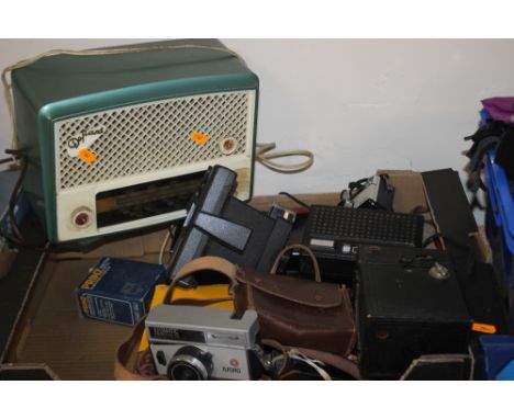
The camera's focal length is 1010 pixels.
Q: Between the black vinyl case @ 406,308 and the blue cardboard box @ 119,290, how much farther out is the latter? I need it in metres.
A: 0.21
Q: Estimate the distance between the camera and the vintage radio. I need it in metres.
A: 1.28
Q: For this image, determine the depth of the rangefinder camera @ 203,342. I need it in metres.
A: 1.16
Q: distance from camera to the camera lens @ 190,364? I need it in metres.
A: 1.15
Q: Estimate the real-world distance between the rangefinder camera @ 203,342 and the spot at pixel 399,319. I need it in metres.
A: 0.22
